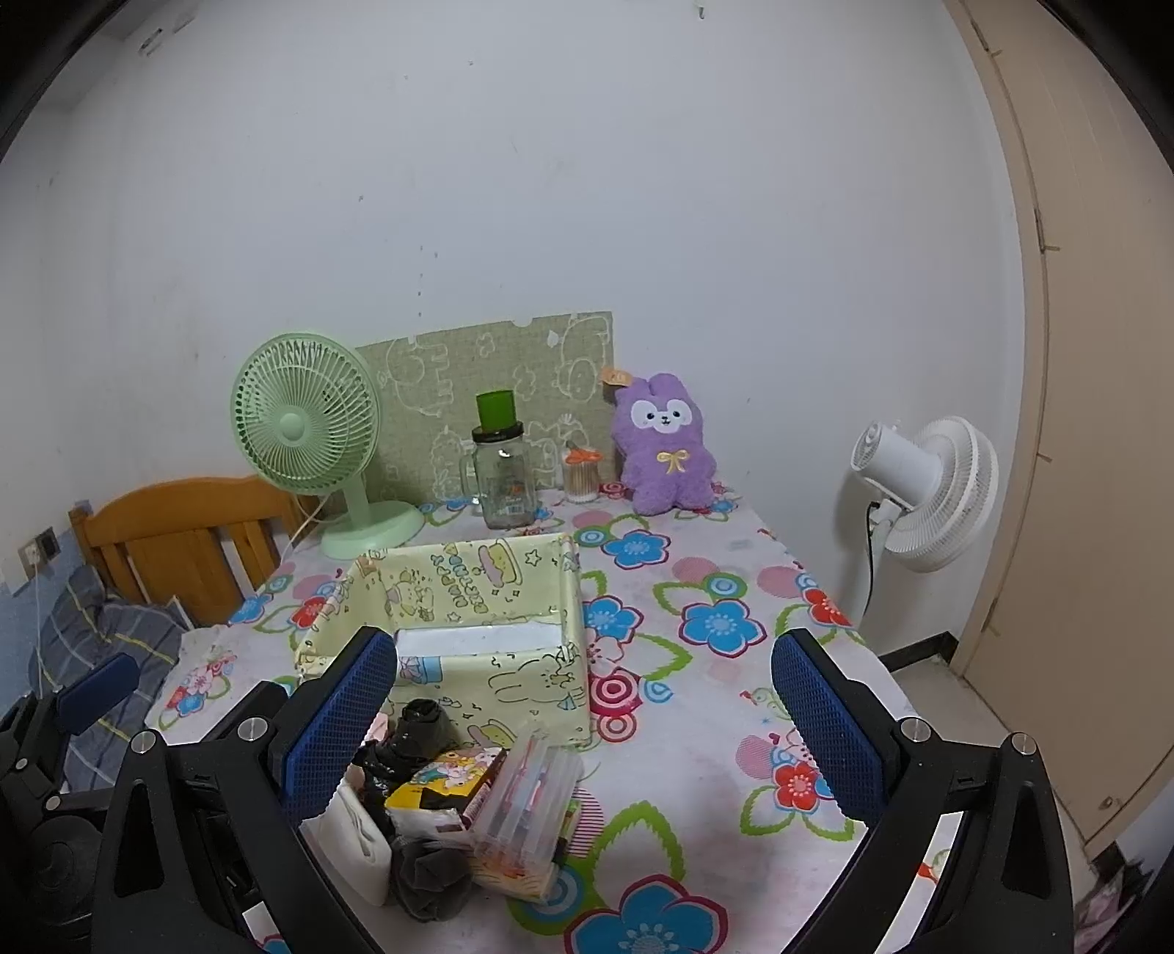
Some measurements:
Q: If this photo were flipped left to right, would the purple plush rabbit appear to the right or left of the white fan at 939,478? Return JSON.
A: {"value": "right"}
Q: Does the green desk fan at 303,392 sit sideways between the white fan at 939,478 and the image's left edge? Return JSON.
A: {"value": "yes"}
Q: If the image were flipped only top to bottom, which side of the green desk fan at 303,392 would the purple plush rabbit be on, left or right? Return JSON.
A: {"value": "right"}
